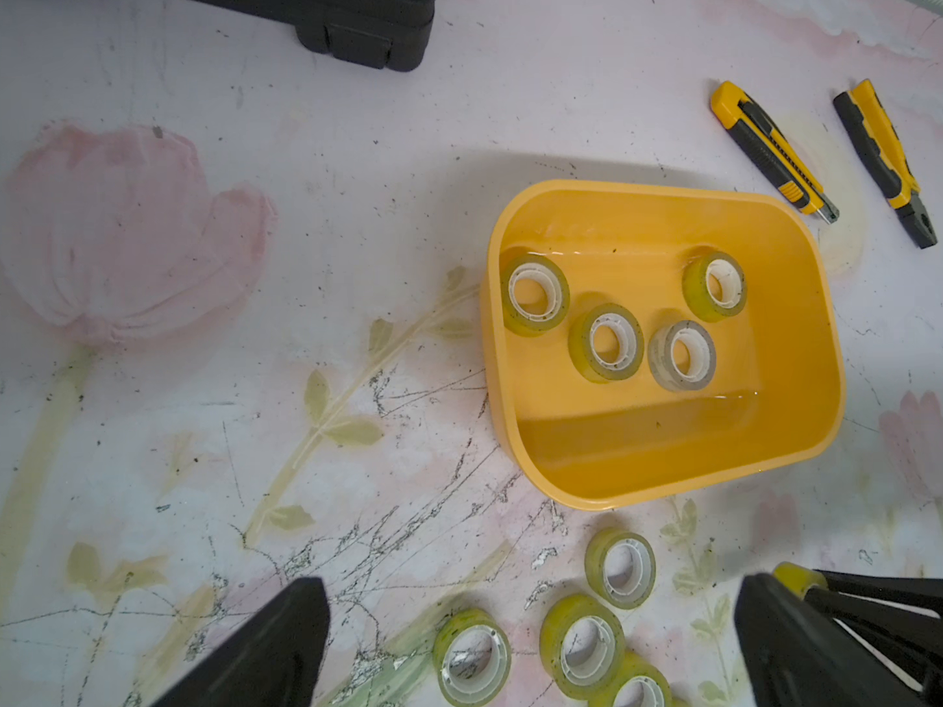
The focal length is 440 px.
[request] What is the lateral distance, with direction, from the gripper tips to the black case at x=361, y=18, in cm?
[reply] 9 cm left.
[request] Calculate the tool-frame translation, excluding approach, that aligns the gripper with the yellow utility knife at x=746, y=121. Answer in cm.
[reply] 18 cm right; 9 cm up.
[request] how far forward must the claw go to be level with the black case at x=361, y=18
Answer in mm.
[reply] Roughly 223 mm.
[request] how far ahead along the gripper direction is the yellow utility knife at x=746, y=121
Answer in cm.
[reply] Roughly 35 cm.
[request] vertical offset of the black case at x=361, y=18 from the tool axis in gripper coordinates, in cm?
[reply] 13 cm up.
